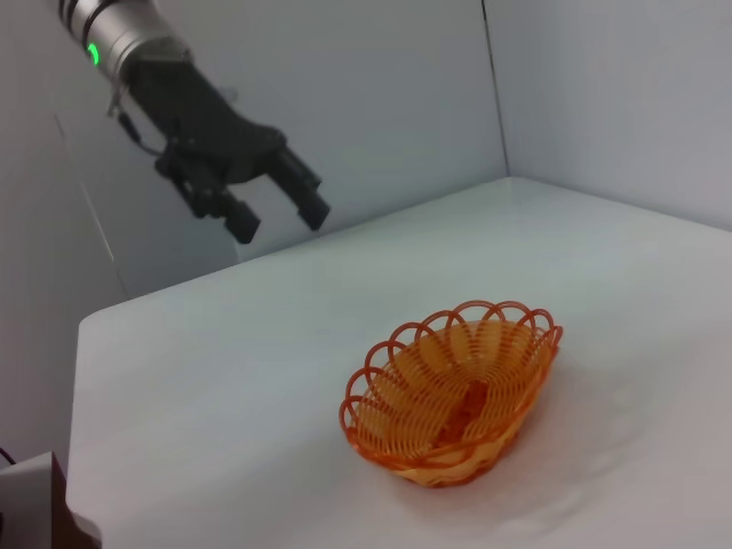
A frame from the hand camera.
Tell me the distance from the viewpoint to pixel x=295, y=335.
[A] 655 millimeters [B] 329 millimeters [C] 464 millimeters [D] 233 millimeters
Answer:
[A] 655 millimeters
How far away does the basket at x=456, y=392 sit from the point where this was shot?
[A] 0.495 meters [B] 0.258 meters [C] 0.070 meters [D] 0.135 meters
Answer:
[A] 0.495 meters
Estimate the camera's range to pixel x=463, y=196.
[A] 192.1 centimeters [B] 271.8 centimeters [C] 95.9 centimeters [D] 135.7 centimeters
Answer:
[C] 95.9 centimeters
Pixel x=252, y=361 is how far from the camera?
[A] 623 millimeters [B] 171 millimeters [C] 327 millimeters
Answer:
[A] 623 millimeters
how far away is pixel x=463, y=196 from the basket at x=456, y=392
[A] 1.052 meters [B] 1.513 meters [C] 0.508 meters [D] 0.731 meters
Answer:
[C] 0.508 meters
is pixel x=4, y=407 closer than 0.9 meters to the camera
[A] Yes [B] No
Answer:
[B] No
